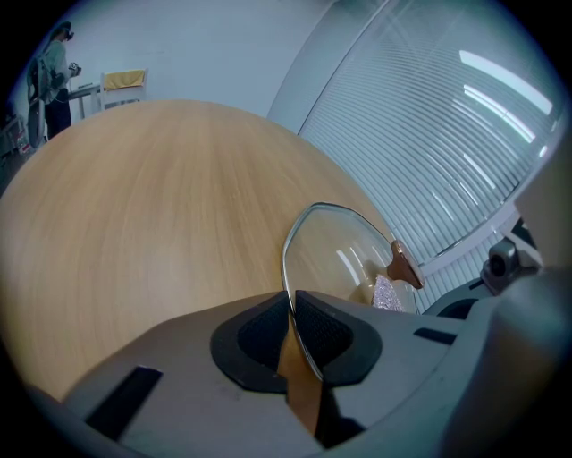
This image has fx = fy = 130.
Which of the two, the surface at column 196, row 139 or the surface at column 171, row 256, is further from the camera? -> the surface at column 196, row 139
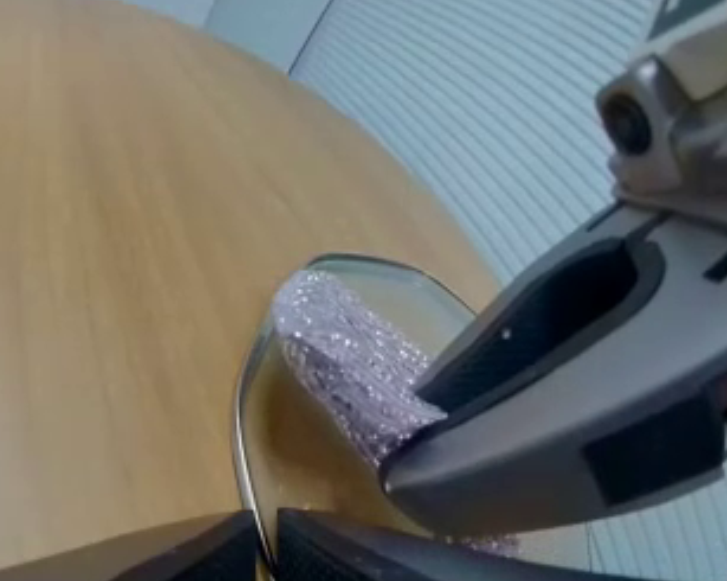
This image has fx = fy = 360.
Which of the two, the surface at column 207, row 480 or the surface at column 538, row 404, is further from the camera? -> the surface at column 207, row 480
